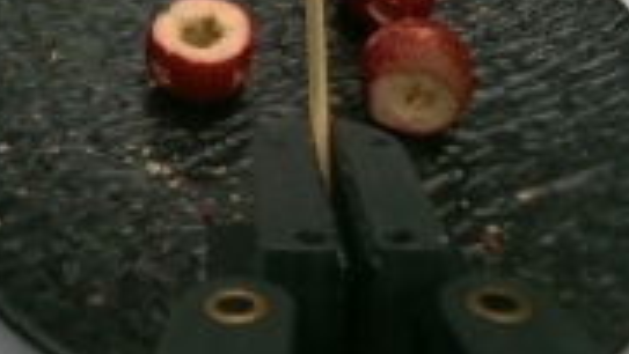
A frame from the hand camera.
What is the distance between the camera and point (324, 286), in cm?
8.0 centimetres
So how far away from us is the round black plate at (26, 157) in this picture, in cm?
17.7 centimetres
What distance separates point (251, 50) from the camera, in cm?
22.2 centimetres
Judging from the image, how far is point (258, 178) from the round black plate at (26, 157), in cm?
10.4 centimetres
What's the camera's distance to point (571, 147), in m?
0.210 metres
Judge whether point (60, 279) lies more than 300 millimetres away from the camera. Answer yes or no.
No
